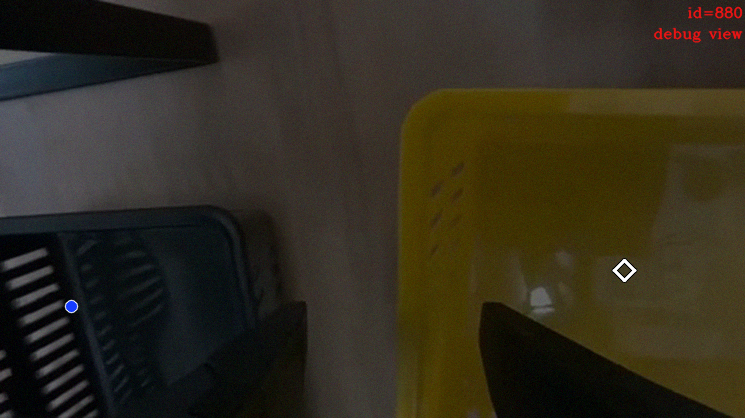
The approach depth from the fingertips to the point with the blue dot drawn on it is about 66 mm.
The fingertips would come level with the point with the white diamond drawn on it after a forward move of 32 mm.
